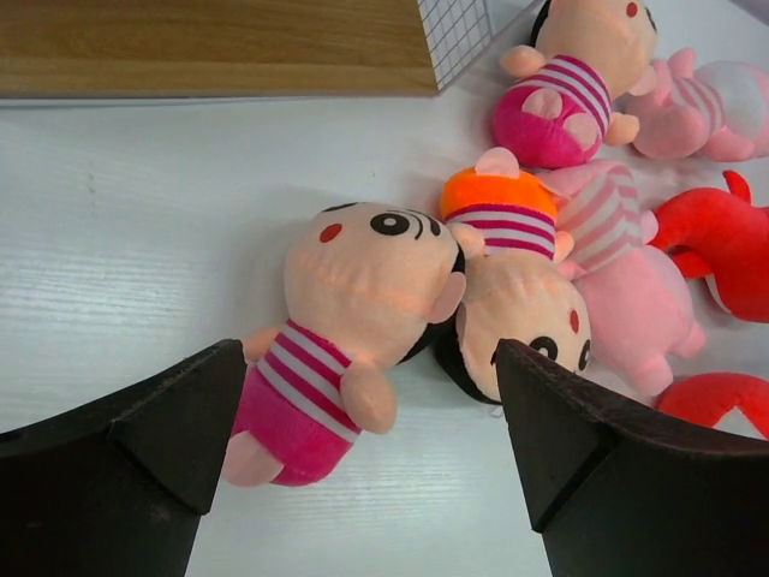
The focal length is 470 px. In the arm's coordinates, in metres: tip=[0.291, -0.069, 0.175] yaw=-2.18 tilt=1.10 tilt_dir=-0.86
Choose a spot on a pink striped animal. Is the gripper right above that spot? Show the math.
Pink striped animal: pixel (375, 271)
Going straight down, the gripper lands at: (290, 355)
Offset right in the picture ≈ 0.036 m
Offset up in the picture ≈ 0.041 m
Picture right, in the arm's axes = (cos(yaw), sin(yaw)) = (cos(-2.18), sin(-2.18)) = (-0.572, -0.820)
Picture up, in the arm's axes = (-sin(yaw), cos(yaw)) = (0.820, -0.572)
Move = offset right · picture right + offset up · picture up = 0.036 · (-0.572, -0.820) + 0.041 · (0.820, -0.572) = (0.013, -0.053) m
New position = tip + move = (0.291, -0.069) + (0.013, -0.053) = (0.304, -0.122) m
Distance to move = √(0.013² + (-0.053)²) = 0.055 m
Lined up (within 0.02 m)? 0.055 ≥ 0.02, so no
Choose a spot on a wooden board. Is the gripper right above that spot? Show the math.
Wooden board: pixel (156, 48)
Going straight down, the gripper lands at: (290, 355)
Offset right in the picture ≈ -0.074 m
Offset up in the picture ≈ 0.183 m
Picture right, in the arm's axes = (cos(yaw), sin(yaw)) = (cos(-2.18), sin(-2.18)) = (-0.572, -0.820)
Picture up, in the arm's axes = (-sin(yaw), cos(yaw)) = (0.820, -0.572)
Move = offset right · picture right + offset up · picture up = -0.074 · (-0.572, -0.820) + 0.183 · (0.820, -0.572) = (0.192, -0.044) m
New position = tip + move = (0.291, -0.069) + (0.192, -0.044) = (0.483, -0.113) m
Distance to move = √(0.192² + (-0.044)²) = 0.197 m
Lined up (within 0.02 m)? 0.197 ≥ 0.02, so no
